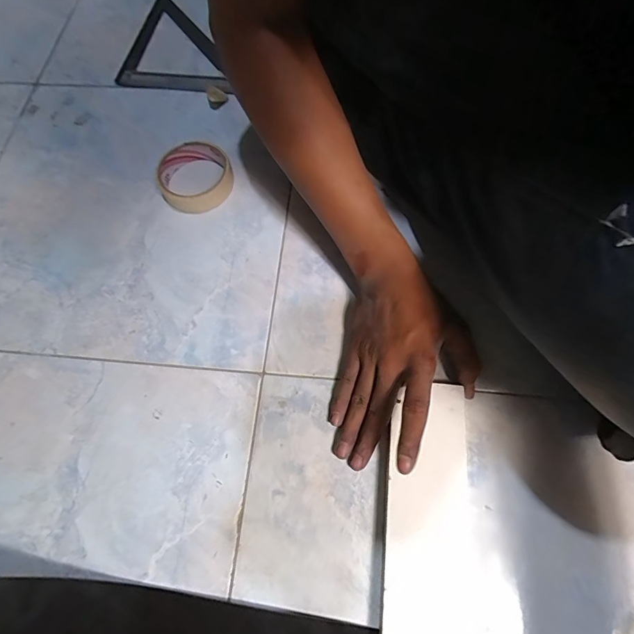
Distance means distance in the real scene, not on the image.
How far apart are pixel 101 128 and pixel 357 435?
53.1cm

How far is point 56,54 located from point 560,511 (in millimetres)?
888

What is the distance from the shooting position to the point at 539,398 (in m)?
0.373

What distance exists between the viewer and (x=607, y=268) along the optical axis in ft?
0.677

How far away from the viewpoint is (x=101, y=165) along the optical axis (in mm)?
507

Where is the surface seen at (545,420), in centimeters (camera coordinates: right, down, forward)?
(21.3, 9.6, 36.6)

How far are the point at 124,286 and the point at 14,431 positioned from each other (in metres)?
0.176

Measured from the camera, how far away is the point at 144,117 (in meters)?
0.533

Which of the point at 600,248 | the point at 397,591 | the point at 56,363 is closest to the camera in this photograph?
the point at 600,248

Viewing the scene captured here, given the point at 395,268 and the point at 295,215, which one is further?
the point at 295,215

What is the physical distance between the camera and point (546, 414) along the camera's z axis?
367 millimetres

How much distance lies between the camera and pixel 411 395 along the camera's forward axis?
322mm

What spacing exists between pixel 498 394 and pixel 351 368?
0.463 feet

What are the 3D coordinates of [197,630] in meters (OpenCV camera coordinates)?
(-0.097, 0.254, 0.318)

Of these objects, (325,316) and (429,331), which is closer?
(429,331)

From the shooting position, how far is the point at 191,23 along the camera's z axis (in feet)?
2.048

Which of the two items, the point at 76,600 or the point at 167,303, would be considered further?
the point at 167,303

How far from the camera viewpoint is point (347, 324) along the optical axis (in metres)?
0.403

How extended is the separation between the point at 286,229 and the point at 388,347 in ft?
0.648

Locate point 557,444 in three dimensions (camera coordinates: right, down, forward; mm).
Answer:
(220, 117, 360)

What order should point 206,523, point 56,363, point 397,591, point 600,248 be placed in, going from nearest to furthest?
1. point 600,248
2. point 397,591
3. point 206,523
4. point 56,363

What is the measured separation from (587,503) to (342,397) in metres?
0.230

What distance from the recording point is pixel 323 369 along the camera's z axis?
0.394 meters
